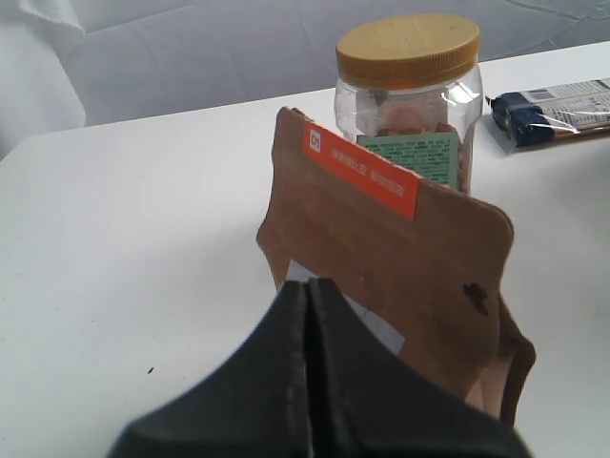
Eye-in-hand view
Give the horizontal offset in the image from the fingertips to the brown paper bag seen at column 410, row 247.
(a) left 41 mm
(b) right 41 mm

b

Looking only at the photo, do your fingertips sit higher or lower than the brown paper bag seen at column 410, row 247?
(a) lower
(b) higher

a

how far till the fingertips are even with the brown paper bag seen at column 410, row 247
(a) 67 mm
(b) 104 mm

a

